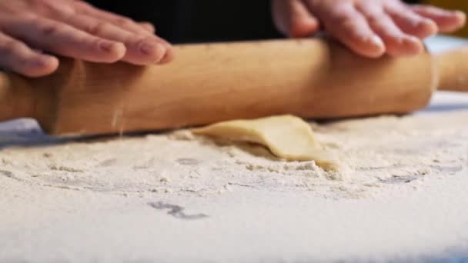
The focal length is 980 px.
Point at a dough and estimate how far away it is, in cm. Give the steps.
Position in the image: (275, 138)
Opposite edges: (194, 129), (334, 157)
Apparent span = sqrt((334 - 194)^2 + (157 - 129)^2) = 143 px
Actual span: about 9.5 cm
Depth = focal length * actual span / apparent span = 980 * 9.5 / 143 = 65.1 cm
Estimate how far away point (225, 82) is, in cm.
68.7
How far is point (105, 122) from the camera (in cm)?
66.0
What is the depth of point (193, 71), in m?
0.68
